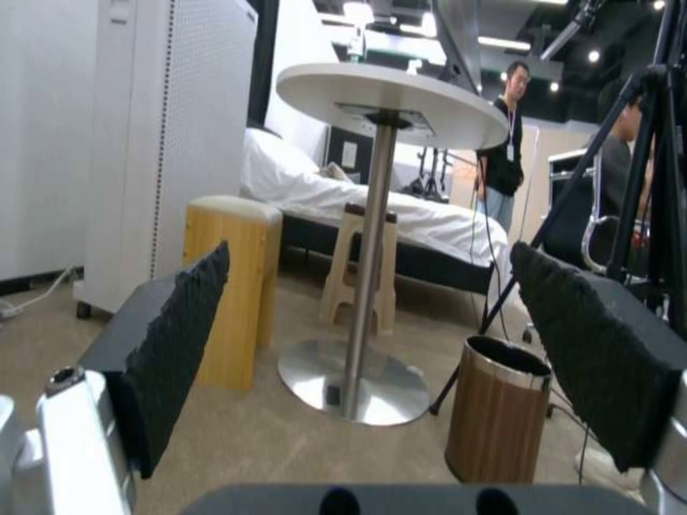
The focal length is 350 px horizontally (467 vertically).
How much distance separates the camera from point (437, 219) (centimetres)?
about 214.9 centimetres

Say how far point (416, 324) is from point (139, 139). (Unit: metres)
about 1.513 metres

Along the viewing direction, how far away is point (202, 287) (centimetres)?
about 10.1 centimetres

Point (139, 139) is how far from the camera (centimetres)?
about 112.2 centimetres

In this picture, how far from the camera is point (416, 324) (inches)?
about 79.2 inches

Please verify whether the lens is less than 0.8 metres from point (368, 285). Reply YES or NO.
NO

